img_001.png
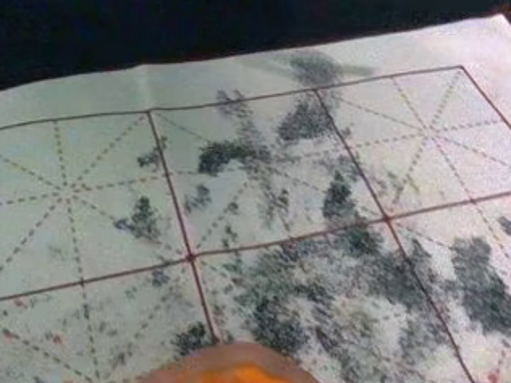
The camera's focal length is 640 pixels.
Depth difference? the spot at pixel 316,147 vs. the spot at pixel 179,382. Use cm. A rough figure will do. 11 cm
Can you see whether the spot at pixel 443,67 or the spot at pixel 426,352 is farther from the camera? The spot at pixel 443,67
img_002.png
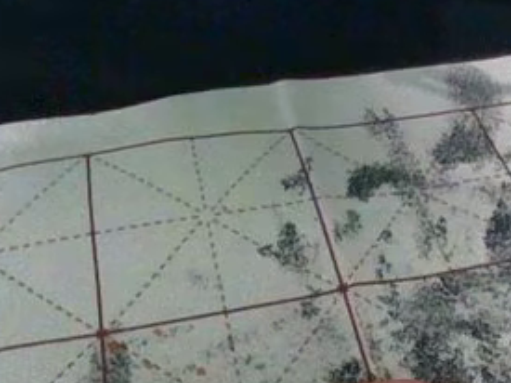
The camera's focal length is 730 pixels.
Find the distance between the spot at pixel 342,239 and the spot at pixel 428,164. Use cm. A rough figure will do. 7 cm
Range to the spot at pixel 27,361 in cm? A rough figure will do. 28 cm
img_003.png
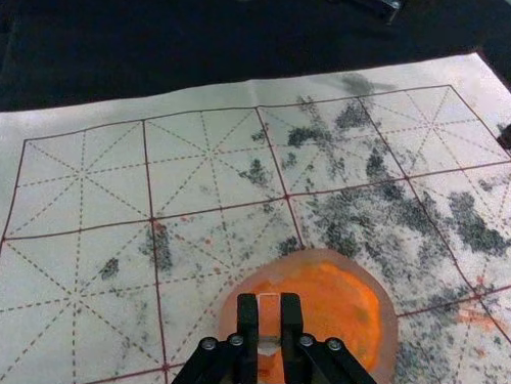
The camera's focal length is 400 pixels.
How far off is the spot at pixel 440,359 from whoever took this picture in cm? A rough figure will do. 24 cm
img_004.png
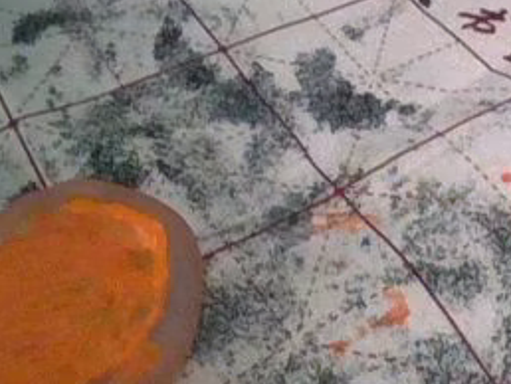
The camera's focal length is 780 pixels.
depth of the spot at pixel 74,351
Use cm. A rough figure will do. 24 cm
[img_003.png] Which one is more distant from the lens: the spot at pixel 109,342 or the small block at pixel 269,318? The spot at pixel 109,342
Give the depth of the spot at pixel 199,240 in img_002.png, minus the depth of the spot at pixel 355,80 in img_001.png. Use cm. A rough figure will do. -6 cm
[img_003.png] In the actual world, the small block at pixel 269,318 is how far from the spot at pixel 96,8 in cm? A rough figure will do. 44 cm
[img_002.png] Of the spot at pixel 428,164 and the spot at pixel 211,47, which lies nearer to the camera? The spot at pixel 428,164
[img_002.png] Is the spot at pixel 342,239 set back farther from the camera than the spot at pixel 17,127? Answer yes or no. No
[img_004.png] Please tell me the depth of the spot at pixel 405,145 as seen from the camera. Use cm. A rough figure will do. 32 cm
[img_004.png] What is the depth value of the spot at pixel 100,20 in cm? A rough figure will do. 38 cm
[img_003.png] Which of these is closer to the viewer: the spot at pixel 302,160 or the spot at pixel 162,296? The spot at pixel 162,296
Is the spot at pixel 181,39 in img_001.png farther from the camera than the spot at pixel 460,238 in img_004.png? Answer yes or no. Yes
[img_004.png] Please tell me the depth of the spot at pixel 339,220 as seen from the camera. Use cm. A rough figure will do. 30 cm
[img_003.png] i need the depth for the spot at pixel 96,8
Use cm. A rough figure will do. 45 cm
